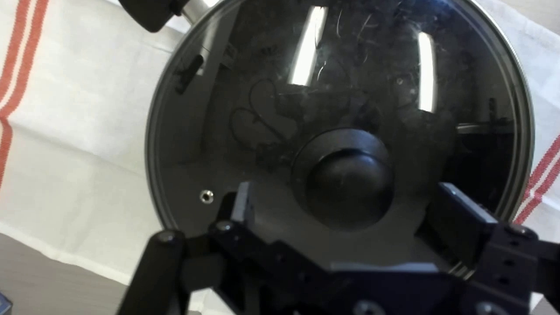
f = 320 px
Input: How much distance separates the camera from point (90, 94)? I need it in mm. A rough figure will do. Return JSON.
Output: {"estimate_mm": 322}
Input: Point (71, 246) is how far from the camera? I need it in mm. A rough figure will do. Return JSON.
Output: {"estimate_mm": 359}
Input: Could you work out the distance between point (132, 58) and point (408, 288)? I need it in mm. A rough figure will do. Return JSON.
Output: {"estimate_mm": 316}
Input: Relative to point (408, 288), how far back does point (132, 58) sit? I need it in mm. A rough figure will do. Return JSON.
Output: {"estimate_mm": 223}
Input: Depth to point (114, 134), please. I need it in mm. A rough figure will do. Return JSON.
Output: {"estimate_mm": 330}
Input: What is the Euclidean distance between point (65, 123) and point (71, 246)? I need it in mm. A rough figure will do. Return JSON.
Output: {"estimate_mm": 139}
